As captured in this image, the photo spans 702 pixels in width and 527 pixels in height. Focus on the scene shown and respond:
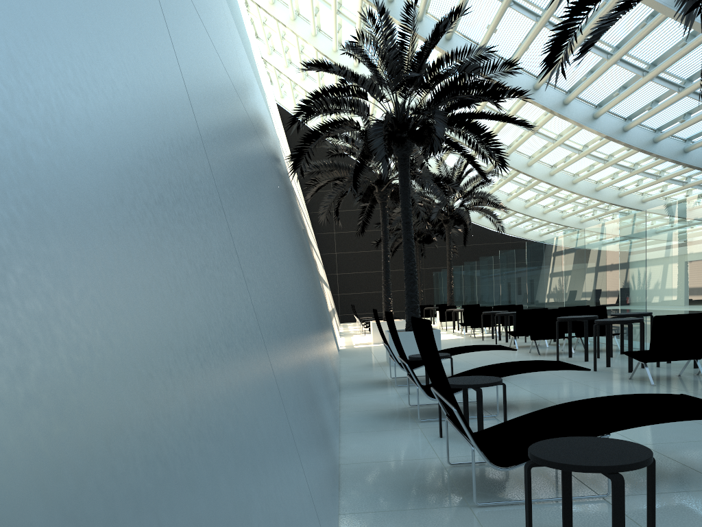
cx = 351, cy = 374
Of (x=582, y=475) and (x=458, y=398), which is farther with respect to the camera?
(x=458, y=398)

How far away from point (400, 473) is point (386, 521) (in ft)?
3.20

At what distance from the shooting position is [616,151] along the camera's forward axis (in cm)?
1993

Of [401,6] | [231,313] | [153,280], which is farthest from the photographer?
[401,6]

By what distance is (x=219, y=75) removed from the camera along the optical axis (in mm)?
4162

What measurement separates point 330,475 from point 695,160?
60.3 feet

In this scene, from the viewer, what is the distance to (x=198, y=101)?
2743mm

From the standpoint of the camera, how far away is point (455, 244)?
36089 millimetres

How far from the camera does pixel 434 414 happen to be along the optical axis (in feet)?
21.5

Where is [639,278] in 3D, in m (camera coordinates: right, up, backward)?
(5.50, 1.82, -11.38)

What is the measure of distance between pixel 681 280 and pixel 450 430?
269 inches

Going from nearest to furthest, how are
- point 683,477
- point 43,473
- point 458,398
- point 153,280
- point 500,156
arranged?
1. point 43,473
2. point 153,280
3. point 683,477
4. point 458,398
5. point 500,156

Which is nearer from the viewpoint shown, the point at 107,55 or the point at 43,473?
the point at 43,473

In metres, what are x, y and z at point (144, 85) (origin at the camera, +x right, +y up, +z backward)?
(-0.60, 0.84, -1.73)

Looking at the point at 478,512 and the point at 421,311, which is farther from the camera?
the point at 421,311

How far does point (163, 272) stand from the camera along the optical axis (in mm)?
1366

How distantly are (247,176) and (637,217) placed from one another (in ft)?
31.4

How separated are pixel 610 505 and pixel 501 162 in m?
9.13

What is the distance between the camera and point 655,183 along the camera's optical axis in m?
20.8

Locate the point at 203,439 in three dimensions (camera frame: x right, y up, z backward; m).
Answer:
(-0.32, -0.14, -1.30)

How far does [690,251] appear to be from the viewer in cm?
989

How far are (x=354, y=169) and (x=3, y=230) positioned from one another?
13.2 metres

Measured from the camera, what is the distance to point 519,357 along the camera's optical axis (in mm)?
11629
